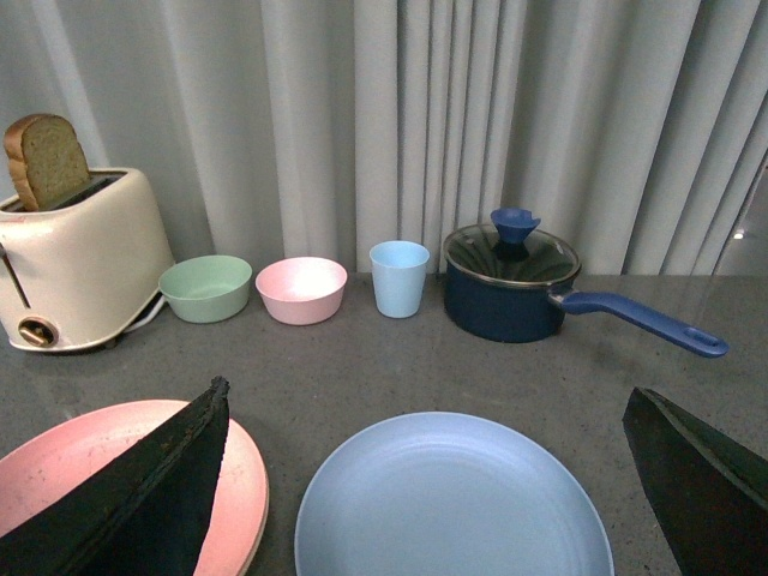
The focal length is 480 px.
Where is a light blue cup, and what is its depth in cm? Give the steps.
Pixel: (393, 303)
Edges: (399, 240), (399, 317)
Size in the image = 317 − 240 = 77 px
Actual size ≈ 10.3 cm
Distance = focal length × actual size / size in the image = 480 × 10.3 / 77 = 64.2 cm
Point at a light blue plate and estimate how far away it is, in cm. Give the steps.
Pixel: (427, 492)
Edges: (305, 494), (586, 494)
Size in the image = 586 − 305 = 281 px
Actual size ≈ 21.6 cm
Distance = focal length × actual size / size in the image = 480 × 21.6 / 281 = 36.9 cm
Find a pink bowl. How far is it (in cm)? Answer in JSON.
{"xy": [300, 288], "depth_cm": 65.8}
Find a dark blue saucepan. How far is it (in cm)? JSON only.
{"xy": [510, 293], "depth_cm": 53.5}
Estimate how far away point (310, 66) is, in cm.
57.9
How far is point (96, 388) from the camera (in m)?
0.502
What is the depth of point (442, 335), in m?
0.590
